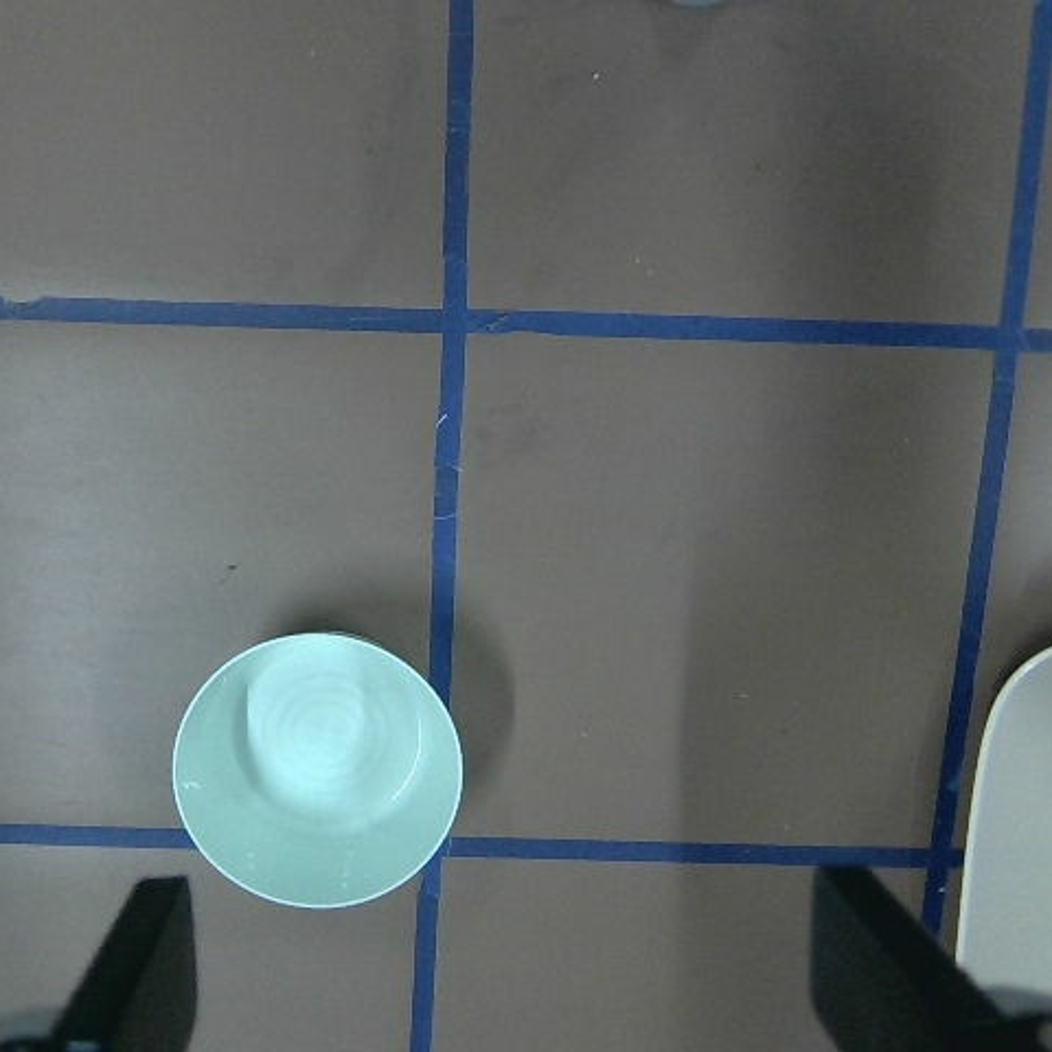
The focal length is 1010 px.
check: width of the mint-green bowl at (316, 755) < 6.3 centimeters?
no
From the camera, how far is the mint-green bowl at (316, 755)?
Depth: 455 millimeters.
